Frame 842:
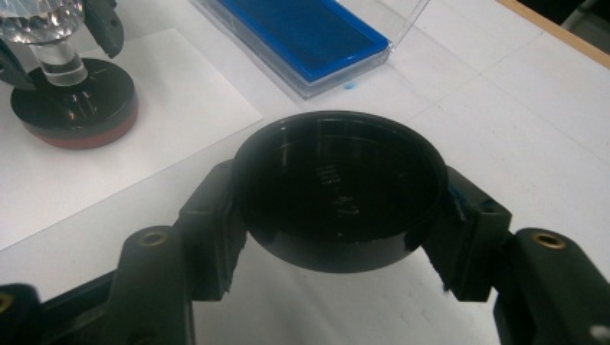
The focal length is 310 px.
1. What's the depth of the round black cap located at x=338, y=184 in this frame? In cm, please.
The depth is 10.1 cm.
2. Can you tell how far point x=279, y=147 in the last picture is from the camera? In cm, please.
That's 10.6 cm.
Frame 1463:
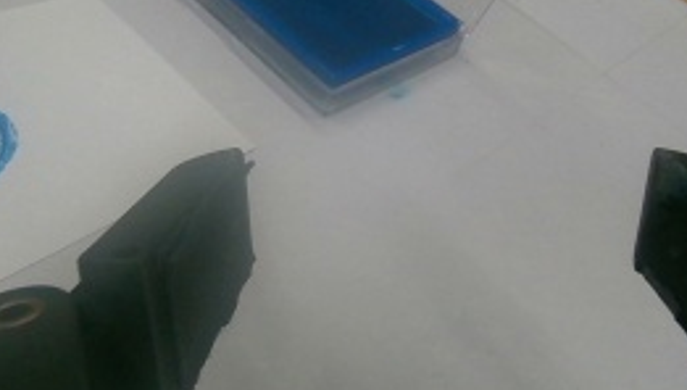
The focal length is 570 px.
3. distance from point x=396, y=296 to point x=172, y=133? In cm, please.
The distance is about 9.3 cm.
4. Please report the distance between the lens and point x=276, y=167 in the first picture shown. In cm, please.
I'd estimate 10.4 cm.
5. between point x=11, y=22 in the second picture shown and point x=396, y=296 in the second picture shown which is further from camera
Point x=11, y=22 in the second picture shown is the more distant one.
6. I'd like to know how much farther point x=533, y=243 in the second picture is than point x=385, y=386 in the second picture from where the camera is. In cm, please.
Point x=533, y=243 in the second picture is farther by 4.3 cm.
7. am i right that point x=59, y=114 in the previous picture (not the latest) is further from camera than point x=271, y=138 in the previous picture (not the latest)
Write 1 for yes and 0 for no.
1
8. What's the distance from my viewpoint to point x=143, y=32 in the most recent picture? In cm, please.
It's about 22.9 cm away.
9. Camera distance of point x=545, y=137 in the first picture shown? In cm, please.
Estimated at 23.0 cm.
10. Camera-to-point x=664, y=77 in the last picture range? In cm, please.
It's about 29.9 cm away.
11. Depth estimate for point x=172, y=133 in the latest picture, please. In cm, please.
About 20.0 cm from the camera.
